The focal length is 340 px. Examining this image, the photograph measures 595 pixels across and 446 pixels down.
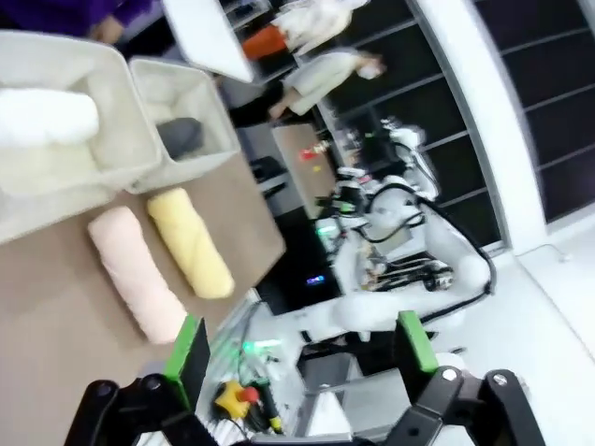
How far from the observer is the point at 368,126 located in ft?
13.401

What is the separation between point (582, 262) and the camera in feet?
8.732

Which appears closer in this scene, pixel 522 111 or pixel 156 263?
pixel 156 263

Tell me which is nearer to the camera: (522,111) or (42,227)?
(42,227)

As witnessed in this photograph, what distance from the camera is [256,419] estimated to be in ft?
2.668

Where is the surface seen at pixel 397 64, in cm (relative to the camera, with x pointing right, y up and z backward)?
(122.4, 194.8, -373.0)

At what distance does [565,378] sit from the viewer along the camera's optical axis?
5.739 feet

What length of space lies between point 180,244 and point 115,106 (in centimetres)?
26.9

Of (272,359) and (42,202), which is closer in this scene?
(42,202)

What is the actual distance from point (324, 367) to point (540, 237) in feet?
10.276

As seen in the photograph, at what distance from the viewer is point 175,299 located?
48.6cm

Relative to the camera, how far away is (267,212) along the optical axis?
109.9 centimetres

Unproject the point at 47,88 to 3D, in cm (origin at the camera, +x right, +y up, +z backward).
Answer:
(-38.9, 21.2, -39.3)

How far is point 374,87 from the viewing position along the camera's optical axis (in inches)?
153.72

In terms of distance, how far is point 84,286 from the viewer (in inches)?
16.15

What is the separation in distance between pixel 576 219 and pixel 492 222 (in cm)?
120.5

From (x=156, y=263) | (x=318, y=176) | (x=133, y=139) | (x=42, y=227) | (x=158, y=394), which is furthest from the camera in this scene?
(x=318, y=176)

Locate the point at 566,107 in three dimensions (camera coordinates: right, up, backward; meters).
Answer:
(3.230, 1.398, -2.957)

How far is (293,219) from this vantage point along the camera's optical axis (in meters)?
2.088

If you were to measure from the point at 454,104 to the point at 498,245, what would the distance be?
6.266ft

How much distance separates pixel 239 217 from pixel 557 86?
4155 millimetres

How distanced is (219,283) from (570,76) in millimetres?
4500

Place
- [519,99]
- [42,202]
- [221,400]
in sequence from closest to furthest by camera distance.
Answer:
[42,202], [221,400], [519,99]
